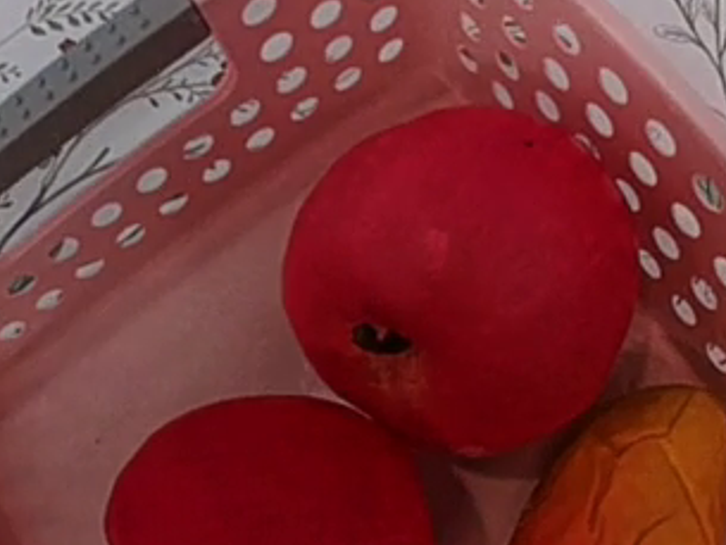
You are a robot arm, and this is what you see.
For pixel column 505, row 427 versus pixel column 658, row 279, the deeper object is pixel column 658, row 279.
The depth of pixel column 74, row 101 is 162 millimeters.
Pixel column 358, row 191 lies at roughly 163 millimeters from the camera.
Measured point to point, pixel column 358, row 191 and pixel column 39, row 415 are 128 millimeters apart.
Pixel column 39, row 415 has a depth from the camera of 226 millimeters.
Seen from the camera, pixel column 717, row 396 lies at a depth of 202 millimeters.
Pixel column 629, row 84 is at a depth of 155 millimeters.
